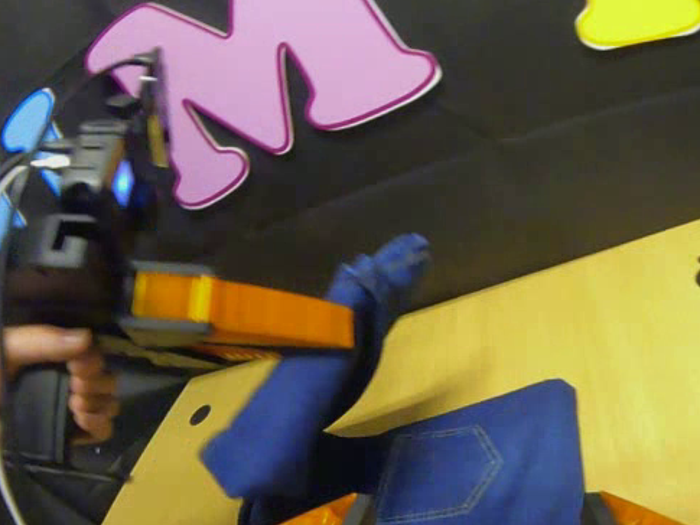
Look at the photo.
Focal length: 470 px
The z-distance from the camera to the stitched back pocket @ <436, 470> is 0.369 meters.
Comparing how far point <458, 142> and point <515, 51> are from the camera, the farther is point <458, 142>.
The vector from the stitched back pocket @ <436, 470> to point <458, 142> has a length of 0.401 meters.
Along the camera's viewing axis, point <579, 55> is 0.411 meters out.
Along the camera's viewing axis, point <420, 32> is 0.439 meters out.
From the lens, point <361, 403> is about 0.590 meters away.
